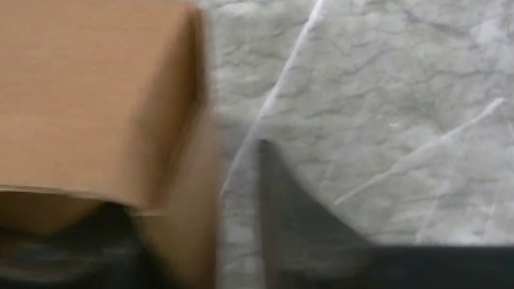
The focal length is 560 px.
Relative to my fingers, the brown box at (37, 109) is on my left.
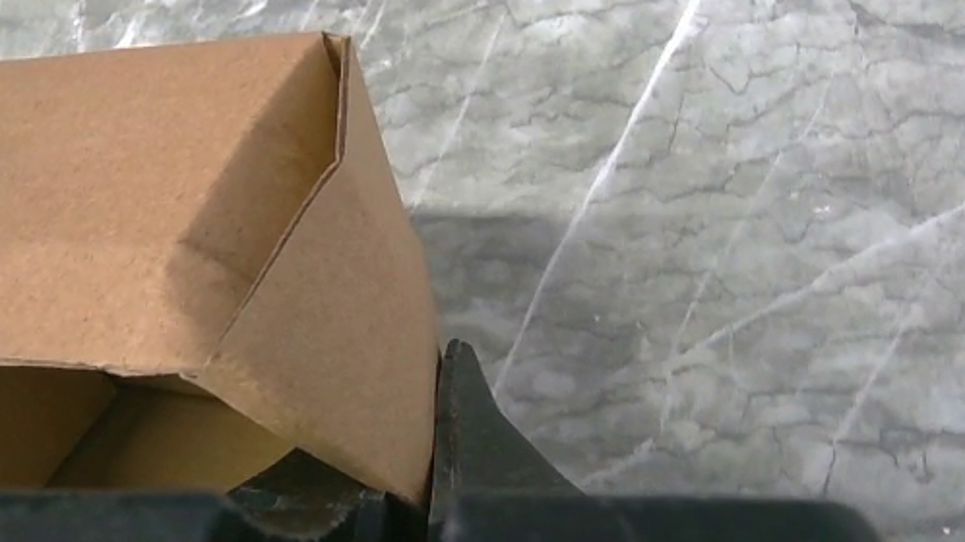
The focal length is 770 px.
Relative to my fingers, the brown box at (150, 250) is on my left.
